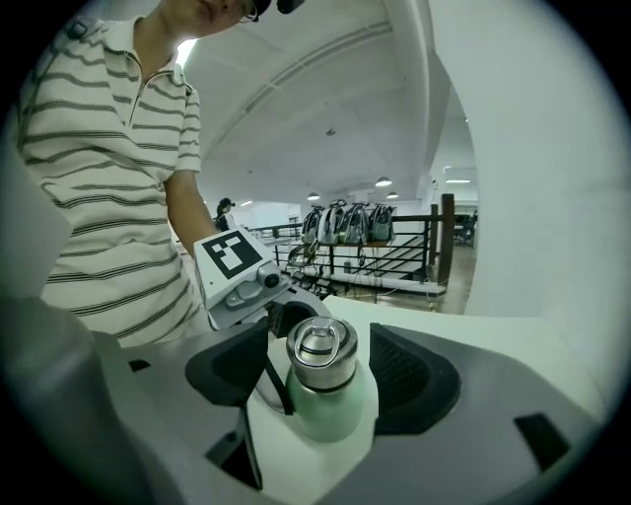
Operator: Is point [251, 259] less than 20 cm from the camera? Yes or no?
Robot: yes
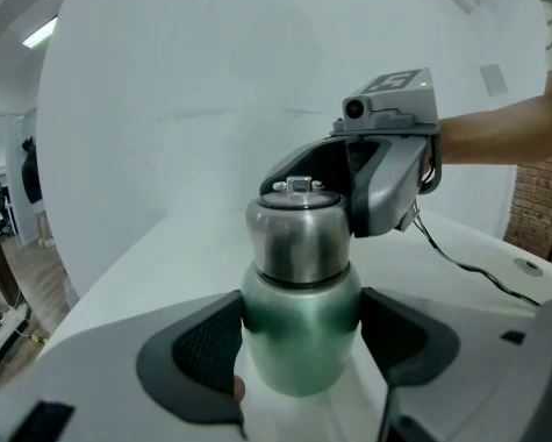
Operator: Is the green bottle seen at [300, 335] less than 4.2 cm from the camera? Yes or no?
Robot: no
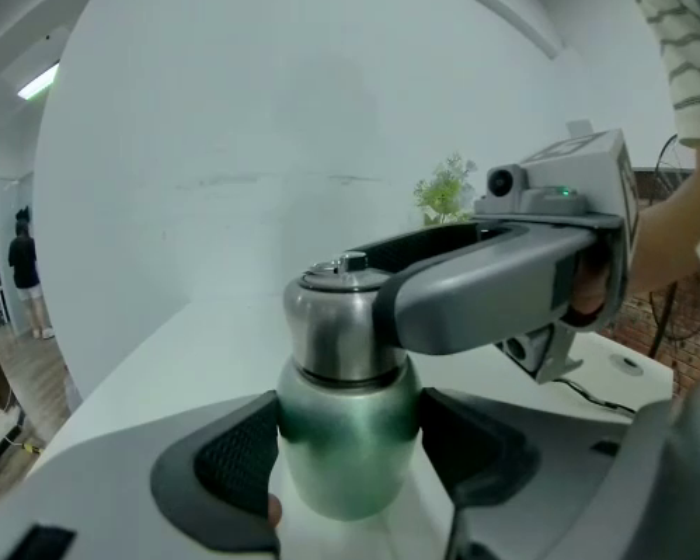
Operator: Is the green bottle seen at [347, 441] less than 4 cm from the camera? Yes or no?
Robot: no
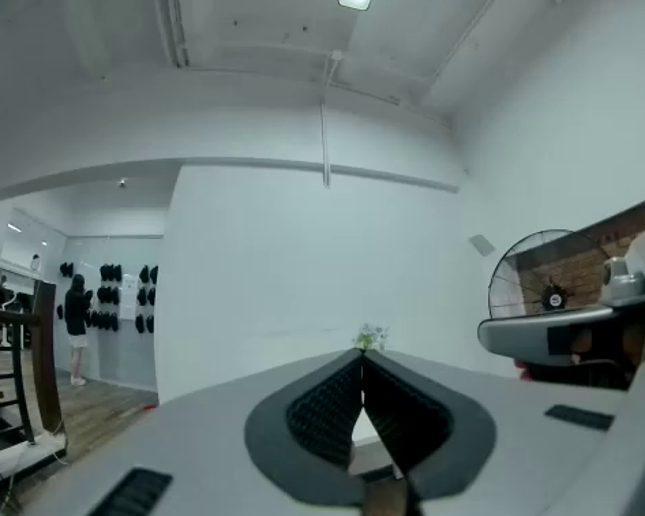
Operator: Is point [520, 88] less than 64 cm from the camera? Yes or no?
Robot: no
